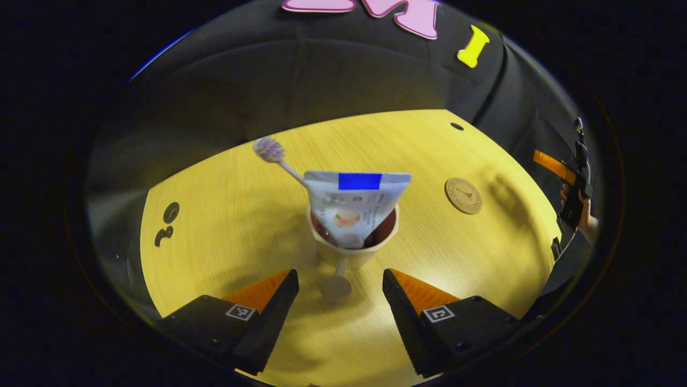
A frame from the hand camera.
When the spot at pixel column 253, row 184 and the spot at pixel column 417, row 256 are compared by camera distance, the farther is the spot at pixel column 253, row 184.
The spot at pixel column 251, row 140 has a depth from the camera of 12.8 in.
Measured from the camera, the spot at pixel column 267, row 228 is 8.7 in away.
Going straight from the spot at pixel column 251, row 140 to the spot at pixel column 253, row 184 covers 5.5 in.
